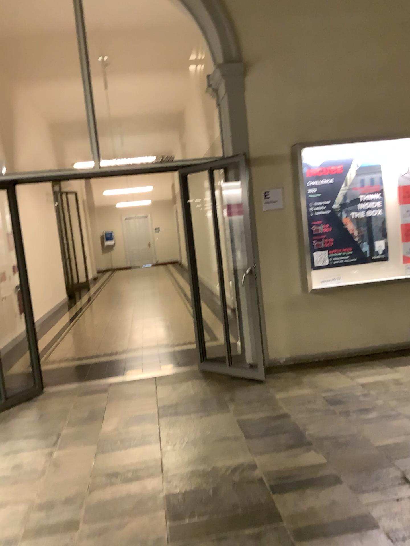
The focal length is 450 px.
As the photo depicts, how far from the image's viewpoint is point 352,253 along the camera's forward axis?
4.71 m

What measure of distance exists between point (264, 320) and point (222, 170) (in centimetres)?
157

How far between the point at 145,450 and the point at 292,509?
46.1 inches

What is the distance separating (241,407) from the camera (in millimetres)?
3727

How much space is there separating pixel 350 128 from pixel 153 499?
12.7ft

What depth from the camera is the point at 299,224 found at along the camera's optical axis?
4535 millimetres

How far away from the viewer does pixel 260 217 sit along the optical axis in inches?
184

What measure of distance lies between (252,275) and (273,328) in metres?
0.66

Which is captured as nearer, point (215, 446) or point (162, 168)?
point (215, 446)

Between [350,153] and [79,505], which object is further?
[350,153]

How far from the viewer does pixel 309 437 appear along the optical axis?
10.2ft

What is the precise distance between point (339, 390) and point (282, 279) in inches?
49.2

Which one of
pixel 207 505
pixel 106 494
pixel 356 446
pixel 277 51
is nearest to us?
pixel 207 505

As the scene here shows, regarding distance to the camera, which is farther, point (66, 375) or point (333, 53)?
point (66, 375)

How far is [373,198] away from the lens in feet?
15.3

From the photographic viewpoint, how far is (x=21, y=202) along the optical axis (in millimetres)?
4648

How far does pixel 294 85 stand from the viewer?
14.9 ft

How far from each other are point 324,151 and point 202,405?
2720mm

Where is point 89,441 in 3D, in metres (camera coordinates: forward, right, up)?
(3.37, -0.85, -1.29)

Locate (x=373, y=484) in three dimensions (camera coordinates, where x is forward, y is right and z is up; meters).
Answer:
(2.50, 0.93, -1.20)

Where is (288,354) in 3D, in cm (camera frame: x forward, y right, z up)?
(475, 88, -91)

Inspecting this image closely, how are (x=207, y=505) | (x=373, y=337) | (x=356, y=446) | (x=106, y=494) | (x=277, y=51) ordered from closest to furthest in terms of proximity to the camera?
(x=207, y=505), (x=106, y=494), (x=356, y=446), (x=277, y=51), (x=373, y=337)

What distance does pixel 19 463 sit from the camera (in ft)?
10.3
